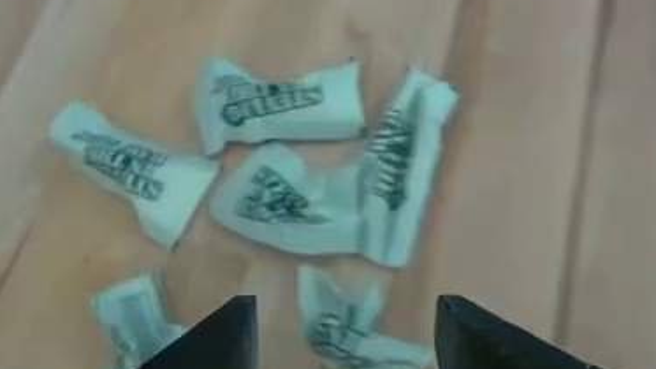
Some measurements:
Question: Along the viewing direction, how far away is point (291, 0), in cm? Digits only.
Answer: 21.7

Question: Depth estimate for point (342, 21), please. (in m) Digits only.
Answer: 0.207

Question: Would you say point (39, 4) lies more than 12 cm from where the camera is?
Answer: yes

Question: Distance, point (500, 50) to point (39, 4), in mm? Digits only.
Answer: 198

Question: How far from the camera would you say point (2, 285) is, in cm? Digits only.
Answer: 19.2

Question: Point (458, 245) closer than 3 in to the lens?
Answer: no

